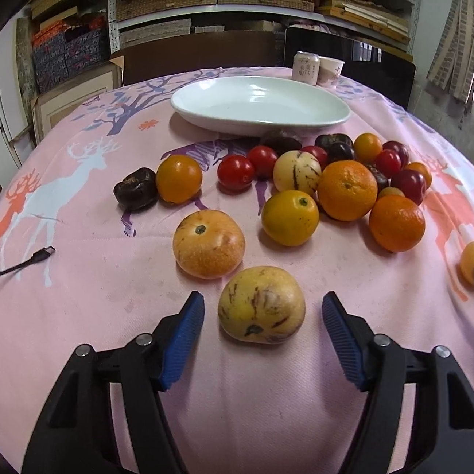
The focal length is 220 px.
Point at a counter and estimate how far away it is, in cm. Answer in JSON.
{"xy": [83, 328], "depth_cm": 10.0}
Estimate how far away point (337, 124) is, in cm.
22.3
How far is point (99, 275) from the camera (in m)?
0.12
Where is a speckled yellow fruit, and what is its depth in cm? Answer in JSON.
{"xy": [261, 304], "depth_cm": 9.1}
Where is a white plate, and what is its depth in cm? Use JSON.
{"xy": [261, 106], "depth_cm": 30.6}
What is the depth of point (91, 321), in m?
0.10
